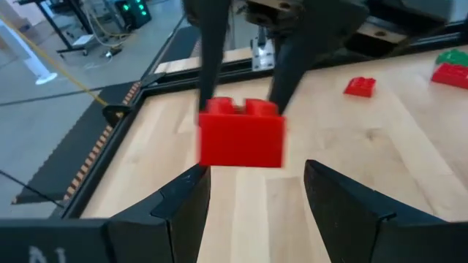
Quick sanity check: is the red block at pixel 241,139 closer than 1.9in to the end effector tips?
Yes.
